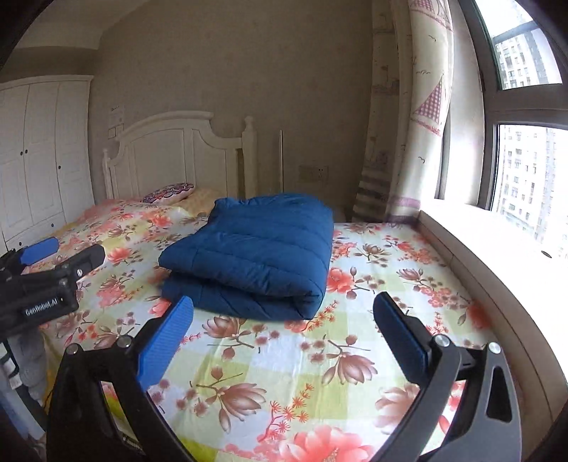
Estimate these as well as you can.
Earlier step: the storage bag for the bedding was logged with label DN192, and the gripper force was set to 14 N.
Q: Estimate how far from the lens the spot at pixel (122, 301) is. Answer in m.
A: 0.306
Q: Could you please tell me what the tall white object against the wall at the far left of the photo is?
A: It is a white wardrobe with panelled doors.
Q: What's the camera's distance to the spot at pixel (203, 366)? Answer in m.
A: 0.216
Q: How much distance separates the camera from the spot at pixel (259, 145)? Answer in m.
A: 1.254
Q: is the curtain located at (401, 142) nearer to camera compared to the spot at pixel (341, 83)
True or false?
A: True
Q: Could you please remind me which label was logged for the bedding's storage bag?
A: The storage bag was logged with label DN192.
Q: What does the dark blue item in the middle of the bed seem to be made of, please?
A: Soft padded fabric
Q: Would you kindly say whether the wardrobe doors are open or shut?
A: The wardrobe doors are shut.
